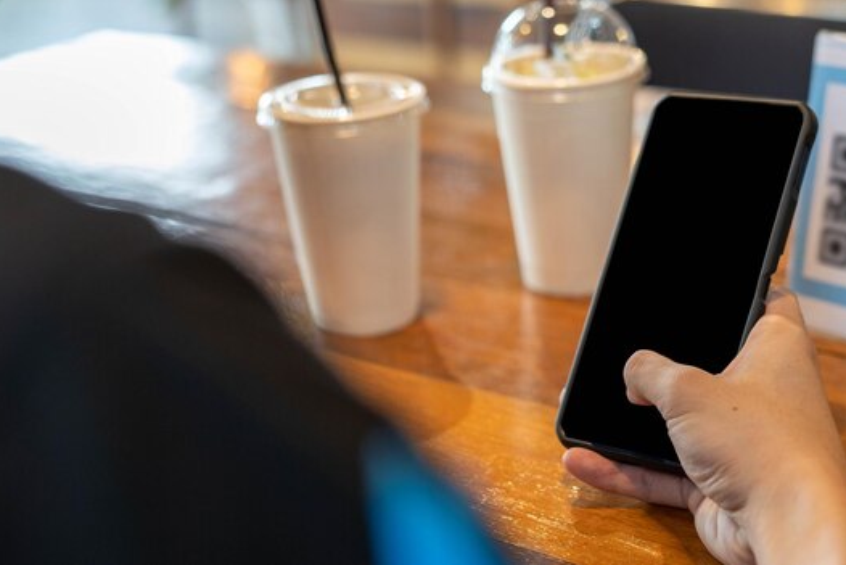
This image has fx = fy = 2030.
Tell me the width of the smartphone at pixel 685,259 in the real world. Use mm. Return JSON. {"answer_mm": 77}
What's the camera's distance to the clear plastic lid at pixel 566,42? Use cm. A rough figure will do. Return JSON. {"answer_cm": 113}
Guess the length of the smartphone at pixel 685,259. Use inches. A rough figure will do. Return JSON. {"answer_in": 7}
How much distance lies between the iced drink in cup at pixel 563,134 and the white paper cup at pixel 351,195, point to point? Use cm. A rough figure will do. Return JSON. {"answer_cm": 12}
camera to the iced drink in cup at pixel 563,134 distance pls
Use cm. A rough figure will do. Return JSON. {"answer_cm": 110}
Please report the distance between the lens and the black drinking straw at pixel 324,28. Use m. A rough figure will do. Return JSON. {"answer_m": 1.07}
